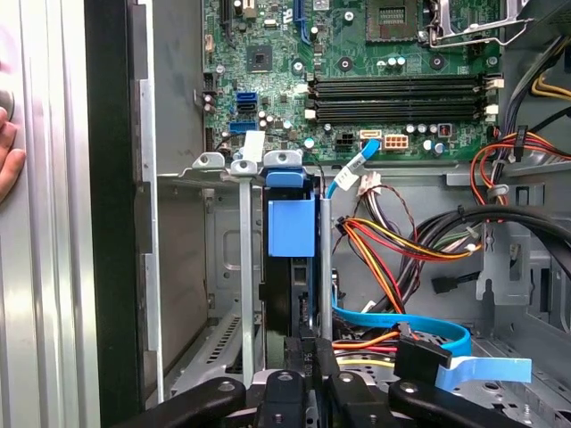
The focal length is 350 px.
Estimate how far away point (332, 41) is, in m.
0.294
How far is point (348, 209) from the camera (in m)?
0.309
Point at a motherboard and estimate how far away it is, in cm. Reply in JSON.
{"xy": [327, 75], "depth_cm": 29.4}
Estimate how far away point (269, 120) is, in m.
0.297
